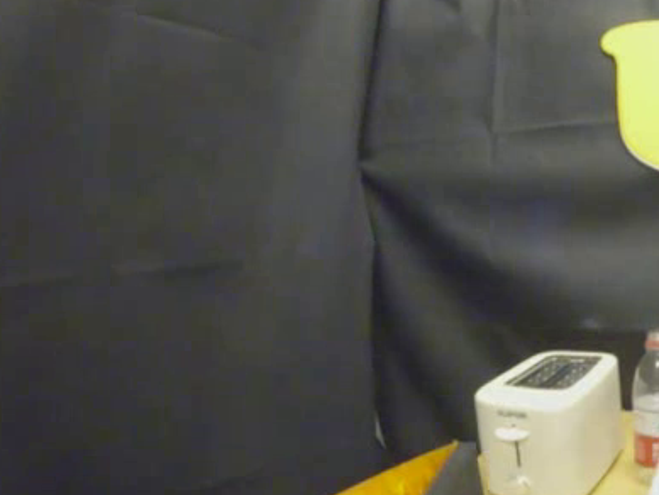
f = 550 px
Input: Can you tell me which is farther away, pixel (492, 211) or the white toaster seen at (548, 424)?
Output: pixel (492, 211)
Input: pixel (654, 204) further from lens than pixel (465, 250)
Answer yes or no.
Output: no
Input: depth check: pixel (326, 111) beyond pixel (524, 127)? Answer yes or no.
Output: yes
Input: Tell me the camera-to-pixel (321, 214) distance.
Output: 1.033 metres
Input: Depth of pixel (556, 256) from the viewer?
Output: 0.861 metres
